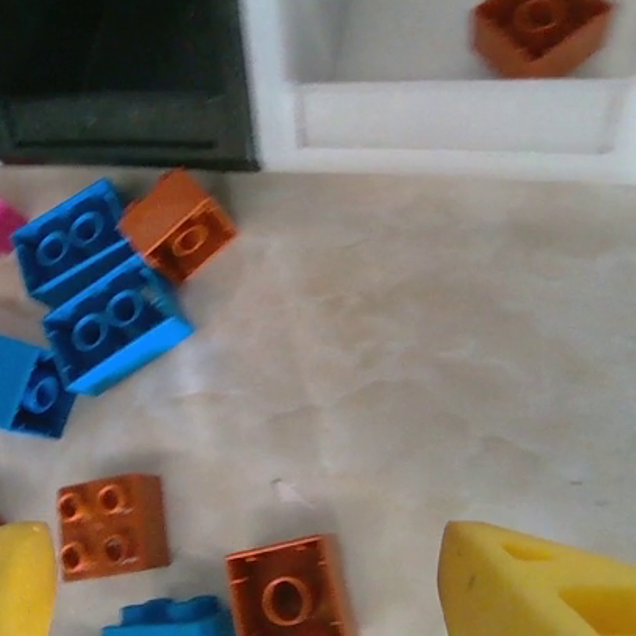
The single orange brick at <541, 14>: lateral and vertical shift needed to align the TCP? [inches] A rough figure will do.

right by 4 inches; up by 3 inches

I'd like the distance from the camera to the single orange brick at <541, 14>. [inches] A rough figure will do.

approximately 8 inches

